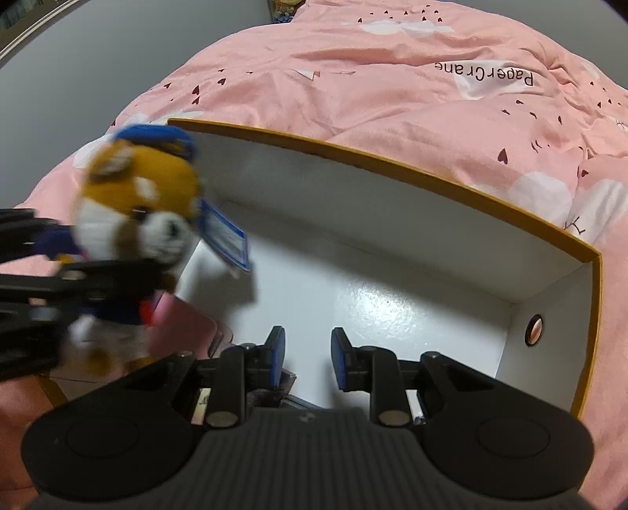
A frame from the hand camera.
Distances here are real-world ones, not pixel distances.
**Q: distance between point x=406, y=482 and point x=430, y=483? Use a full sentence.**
The Euclidean distance from point x=406, y=482 to point x=430, y=483 measures 4mm.

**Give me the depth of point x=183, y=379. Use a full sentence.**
In camera coordinates, point x=183, y=379 has a depth of 71mm.

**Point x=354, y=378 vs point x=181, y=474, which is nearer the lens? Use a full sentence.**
Of point x=354, y=378 and point x=181, y=474, nearest the camera position is point x=181, y=474.

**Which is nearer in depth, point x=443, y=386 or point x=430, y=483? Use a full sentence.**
Between point x=443, y=386 and point x=430, y=483, the one that comes first in depth is point x=430, y=483.

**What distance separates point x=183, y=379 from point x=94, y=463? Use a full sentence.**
Point x=183, y=379 and point x=94, y=463 are 38mm apart.

